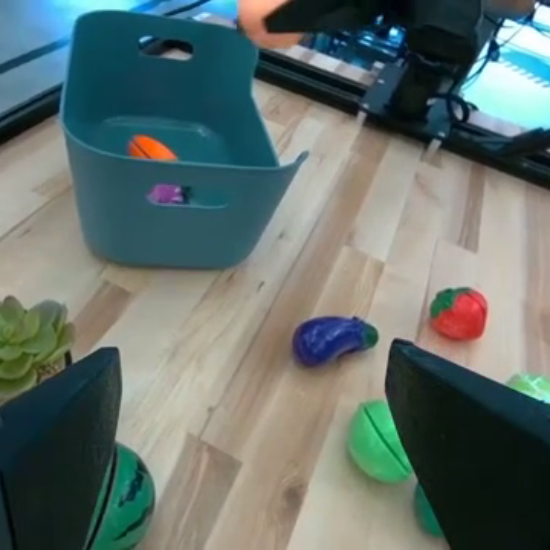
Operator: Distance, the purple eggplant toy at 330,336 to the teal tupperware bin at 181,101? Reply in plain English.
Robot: About 34.4 cm, straight-line.
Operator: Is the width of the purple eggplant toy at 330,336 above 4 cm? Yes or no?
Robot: No
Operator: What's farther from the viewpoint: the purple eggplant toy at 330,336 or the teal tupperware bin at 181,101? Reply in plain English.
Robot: That would be the teal tupperware bin.
